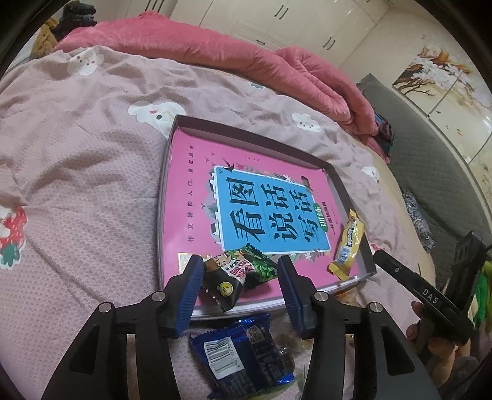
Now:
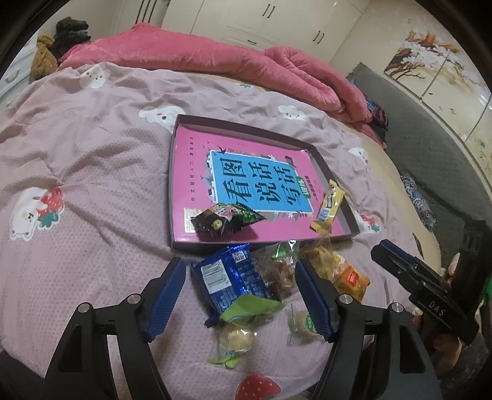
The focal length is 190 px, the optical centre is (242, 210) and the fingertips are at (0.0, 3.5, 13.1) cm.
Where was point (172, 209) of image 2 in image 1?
[162, 254]
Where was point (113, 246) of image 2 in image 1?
[85, 308]
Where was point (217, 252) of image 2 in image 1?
[225, 327]
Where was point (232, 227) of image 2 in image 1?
[244, 287]
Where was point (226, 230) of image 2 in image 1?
[237, 296]
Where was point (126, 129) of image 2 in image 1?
[109, 130]
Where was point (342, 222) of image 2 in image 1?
[358, 260]
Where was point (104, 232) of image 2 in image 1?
[73, 289]
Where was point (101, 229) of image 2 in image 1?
[68, 284]
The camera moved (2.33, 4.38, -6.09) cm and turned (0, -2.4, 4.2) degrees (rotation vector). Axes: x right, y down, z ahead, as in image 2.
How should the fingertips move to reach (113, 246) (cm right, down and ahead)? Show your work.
Same point in image 1: (85, 308)
Lens distortion: too large to triangulate
Depth: about 15.5 cm
Right of the camera: about -12.9 cm
Down from the camera: about 3.6 cm
Offset = (right, down, depth) - fingertips = (-12.9, 3.6, 15.5) - (0.0, 3.5, 13.1) = (-12.9, 0.1, 2.4) cm
Is that point where the fingertips would close? no
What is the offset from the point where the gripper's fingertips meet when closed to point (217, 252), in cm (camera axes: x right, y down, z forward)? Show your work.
Same point in image 1: (225, 327)
Lens distortion: too large to triangulate
Depth: about 17.7 cm
Right of the camera = (x - centre x) * depth / focal length = (217 - 242) * 17.7 / 190 = -2.3 cm
Down from the camera = (y - centre y) * depth / focal length = (252 - 210) * 17.7 / 190 = 3.9 cm
Offset = (right, down, depth) - fingertips = (-2.3, 3.9, 17.7) - (0.0, 3.5, 13.1) = (-2.3, 0.4, 4.6) cm
Is that point where the fingertips would close? no
